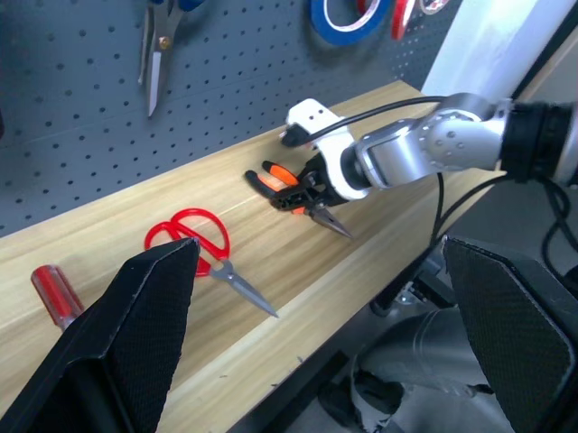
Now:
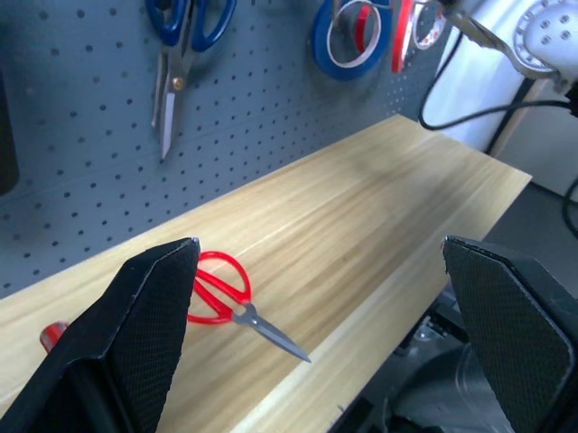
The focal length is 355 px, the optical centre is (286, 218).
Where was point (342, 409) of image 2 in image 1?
[301, 360]
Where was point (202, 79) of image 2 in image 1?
[192, 37]
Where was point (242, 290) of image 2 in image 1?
[222, 247]
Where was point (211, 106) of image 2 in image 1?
[201, 65]
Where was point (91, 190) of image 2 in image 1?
[80, 143]
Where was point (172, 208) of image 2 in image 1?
[160, 164]
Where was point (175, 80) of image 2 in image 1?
[161, 39]
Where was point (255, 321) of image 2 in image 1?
[230, 277]
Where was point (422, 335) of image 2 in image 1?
[403, 298]
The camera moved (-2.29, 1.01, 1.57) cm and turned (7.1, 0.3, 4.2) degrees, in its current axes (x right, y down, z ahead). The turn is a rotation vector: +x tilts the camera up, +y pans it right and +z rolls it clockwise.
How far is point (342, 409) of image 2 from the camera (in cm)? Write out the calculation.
Same point in image 1: (301, 360)
Lens distortion: small
With the camera's turn undone = (301, 360) rotated by (-7.1, -0.3, -4.2) degrees = (313, 412)
Parallax in x = 313 - 342 = -29 px
Pixels from centre = 313 - 286 = 27 px
Depth = (focal length * move right - pixels from centre * move ahead) / parallax = (355 * (-2.29) - 27 * 1.57) / (-29) = (-812.95 - 42.39) / (-29) = -855.34 / (-29) = 29.5 cm
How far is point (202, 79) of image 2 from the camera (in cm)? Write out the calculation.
Same point in image 1: (192, 37)
Lens distortion: small
With the camera's turn undone = (192, 37) rotated by (-7.1, -0.3, -4.2) degrees = (184, 96)
Parallax in x = 184 - 202 = -18 px
Pixels from centre = 184 - 286 = -102 px
Depth = (focal length * move right - pixels from centre * move ahead) / parallax = (355 * (-2.29) - (-102) * 1.57) / (-18) = (-812.95 - (-160.14)) / (-18) = -652.81 / (-18) = 36.3 cm
